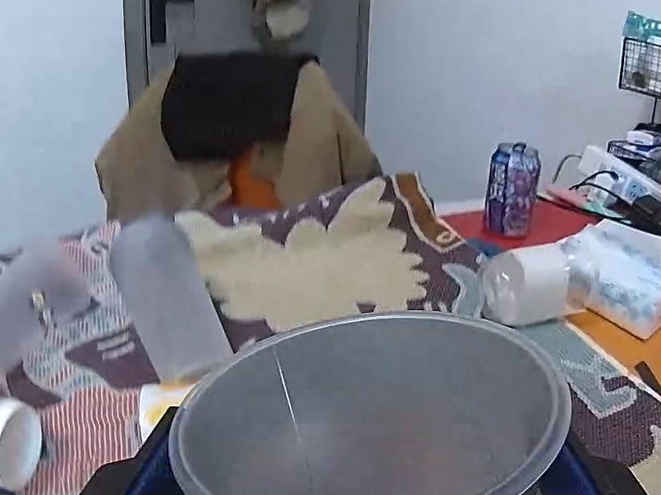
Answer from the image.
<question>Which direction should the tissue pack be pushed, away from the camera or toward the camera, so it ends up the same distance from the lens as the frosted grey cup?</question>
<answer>toward the camera</answer>
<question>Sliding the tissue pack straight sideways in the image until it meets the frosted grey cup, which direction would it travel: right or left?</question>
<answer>left</answer>
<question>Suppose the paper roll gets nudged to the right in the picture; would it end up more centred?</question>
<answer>no</answer>
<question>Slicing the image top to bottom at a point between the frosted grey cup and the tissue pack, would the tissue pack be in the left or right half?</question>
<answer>right</answer>
